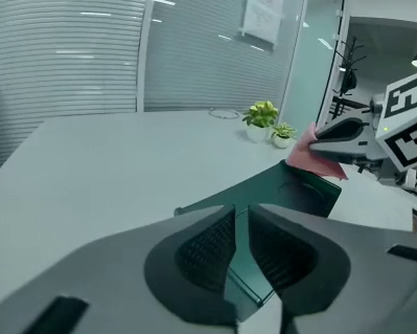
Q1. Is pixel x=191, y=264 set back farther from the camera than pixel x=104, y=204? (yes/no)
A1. no

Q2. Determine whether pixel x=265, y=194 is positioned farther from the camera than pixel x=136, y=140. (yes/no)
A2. no

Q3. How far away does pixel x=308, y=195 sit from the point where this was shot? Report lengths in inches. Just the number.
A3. 9.2

